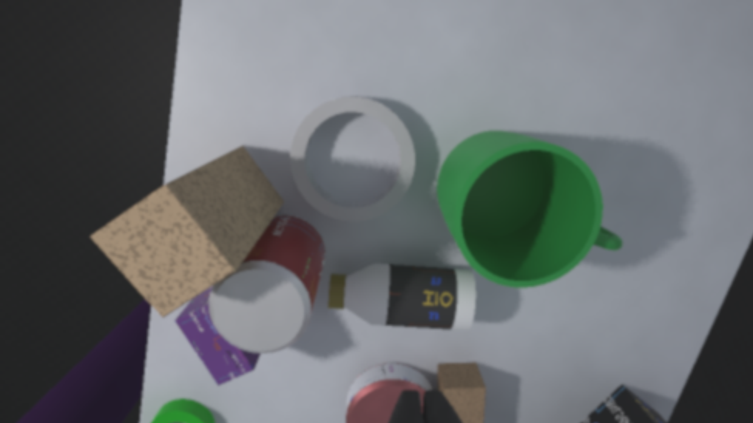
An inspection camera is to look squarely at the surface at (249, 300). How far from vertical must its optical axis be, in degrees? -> 0
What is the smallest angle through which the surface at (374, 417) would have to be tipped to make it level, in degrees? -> 0
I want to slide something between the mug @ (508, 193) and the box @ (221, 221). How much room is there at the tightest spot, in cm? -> 12.8
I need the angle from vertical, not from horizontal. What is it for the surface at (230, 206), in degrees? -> 0
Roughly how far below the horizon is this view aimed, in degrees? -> 76
